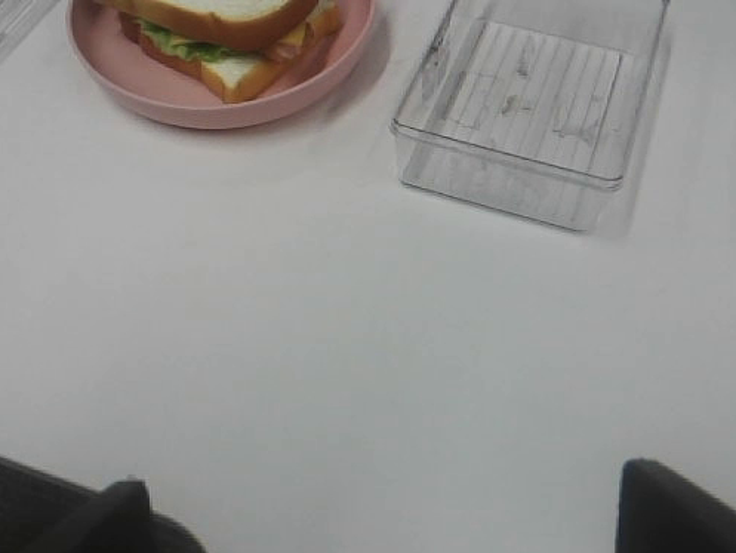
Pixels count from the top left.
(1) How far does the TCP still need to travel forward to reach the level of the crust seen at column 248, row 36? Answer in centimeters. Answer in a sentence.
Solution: For the fingertips to be even with the crust seen at column 248, row 36, the arm must advance 38.6 cm.
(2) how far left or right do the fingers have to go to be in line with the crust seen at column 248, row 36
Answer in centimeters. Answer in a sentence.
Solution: Seen from the wrist camera, the crust seen at column 248, row 36 is offset from the fingertips by 6.9 cm to the left.
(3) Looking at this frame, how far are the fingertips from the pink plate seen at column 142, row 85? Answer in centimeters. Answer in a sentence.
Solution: The gap between the jaw tips and the pink plate is about 43.4 cm.
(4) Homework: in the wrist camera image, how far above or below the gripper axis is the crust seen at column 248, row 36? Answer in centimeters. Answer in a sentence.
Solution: To bring the jaws onto the crust seen at column 248, row 36 vertically in the wrist view, the gripper should travel 7.7 cm up.
